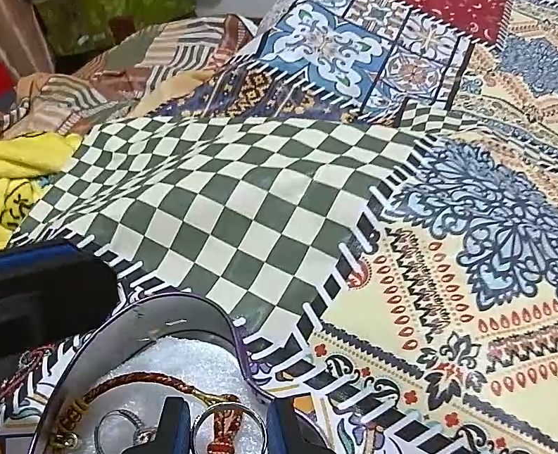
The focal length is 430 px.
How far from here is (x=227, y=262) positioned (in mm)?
193

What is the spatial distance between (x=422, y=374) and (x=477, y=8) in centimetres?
53.3

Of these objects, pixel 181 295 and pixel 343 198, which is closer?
pixel 181 295

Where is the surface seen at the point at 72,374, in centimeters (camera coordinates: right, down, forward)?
(-7.0, 4.9, 12.9)

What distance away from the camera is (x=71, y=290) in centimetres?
8.6

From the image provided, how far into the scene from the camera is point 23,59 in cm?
142.1

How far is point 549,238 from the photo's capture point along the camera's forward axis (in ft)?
0.550

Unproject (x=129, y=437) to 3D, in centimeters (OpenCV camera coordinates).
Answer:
(-4.8, 6.7, 12.2)

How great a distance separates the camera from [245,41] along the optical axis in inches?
33.80

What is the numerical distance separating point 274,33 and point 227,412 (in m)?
0.420

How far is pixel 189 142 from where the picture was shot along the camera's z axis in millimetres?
273

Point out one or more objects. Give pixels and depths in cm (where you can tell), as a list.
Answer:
- metal ring (229, 439)
- clear purple-edged tray (165, 326)
- patchwork quilt (552, 263): 16.0 cm
- braided red cord bracelet (123, 386)

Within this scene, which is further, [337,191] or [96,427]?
[337,191]

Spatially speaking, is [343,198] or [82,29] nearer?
[343,198]

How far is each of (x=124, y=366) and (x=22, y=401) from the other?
56 mm

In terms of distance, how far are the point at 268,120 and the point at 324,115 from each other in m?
0.166

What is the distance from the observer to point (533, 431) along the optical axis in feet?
0.384

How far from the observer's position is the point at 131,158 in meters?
0.289
